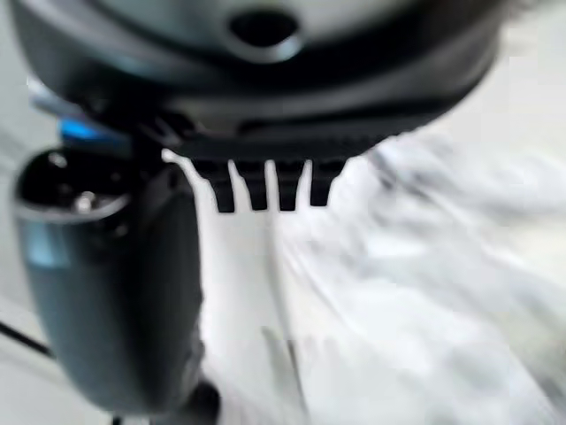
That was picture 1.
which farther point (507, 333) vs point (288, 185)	Point (507, 333).
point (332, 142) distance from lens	7 cm.
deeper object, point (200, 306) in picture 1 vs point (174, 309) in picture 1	Point (200, 306) in picture 1.
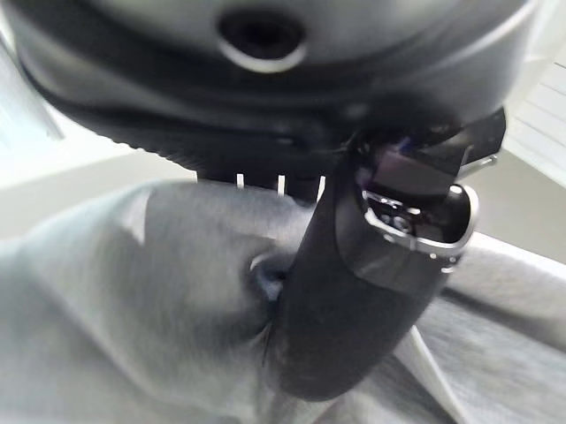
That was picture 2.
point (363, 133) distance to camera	6 cm.
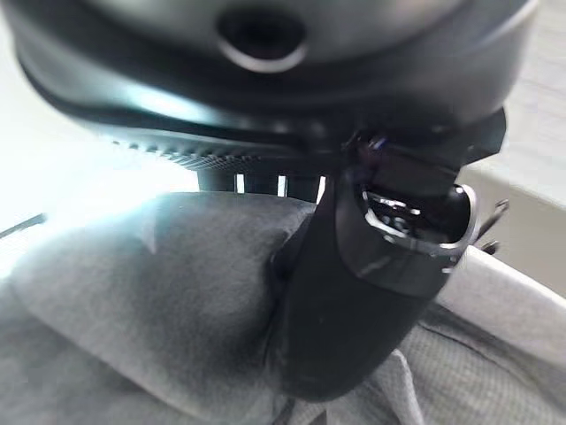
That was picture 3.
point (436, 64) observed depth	5 cm.
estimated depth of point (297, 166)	8 cm.
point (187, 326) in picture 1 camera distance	9 cm.
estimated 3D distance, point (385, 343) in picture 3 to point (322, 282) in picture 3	3 cm.
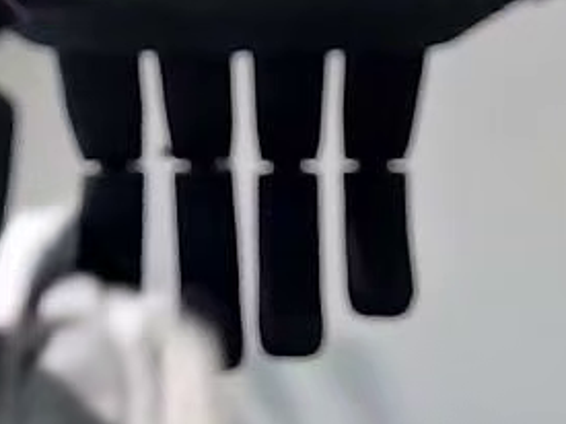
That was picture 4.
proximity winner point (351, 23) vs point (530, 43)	Point (351, 23).
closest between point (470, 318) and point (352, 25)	Point (352, 25).
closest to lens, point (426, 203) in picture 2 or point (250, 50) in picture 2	Point (250, 50) in picture 2.
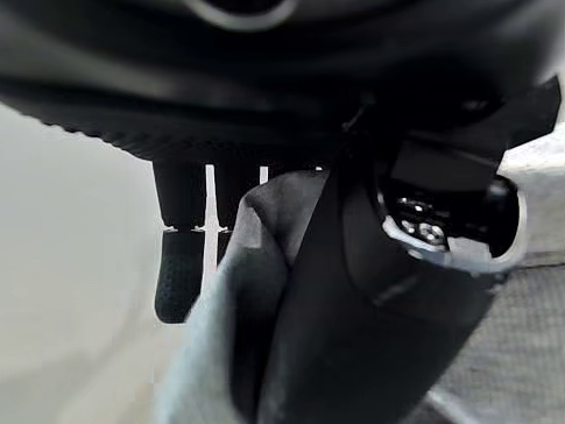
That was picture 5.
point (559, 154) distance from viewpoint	9 cm.
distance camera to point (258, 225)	9 cm.
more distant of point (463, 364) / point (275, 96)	Point (463, 364).
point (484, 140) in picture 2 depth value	7 cm.
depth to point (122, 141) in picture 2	6 cm.
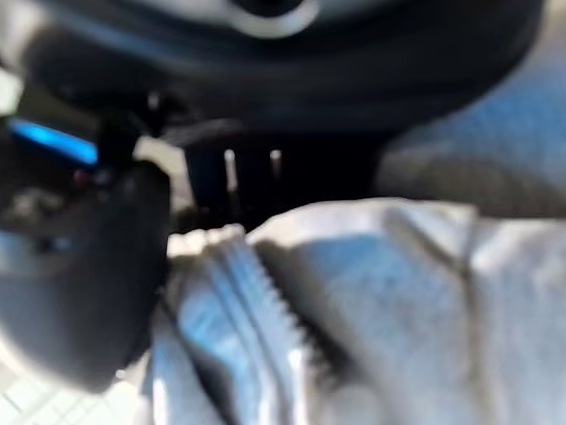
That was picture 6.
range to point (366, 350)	7 cm.
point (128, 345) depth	8 cm.
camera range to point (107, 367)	8 cm.
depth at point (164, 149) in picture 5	8 cm.
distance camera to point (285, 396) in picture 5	8 cm.
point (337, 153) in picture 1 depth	8 cm.
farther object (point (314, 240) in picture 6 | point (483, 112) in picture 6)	Point (483, 112) in picture 6.
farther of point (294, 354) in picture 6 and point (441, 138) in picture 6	Point (441, 138) in picture 6.
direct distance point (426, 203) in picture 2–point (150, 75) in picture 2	7 cm.
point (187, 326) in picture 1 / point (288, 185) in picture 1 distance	7 cm.
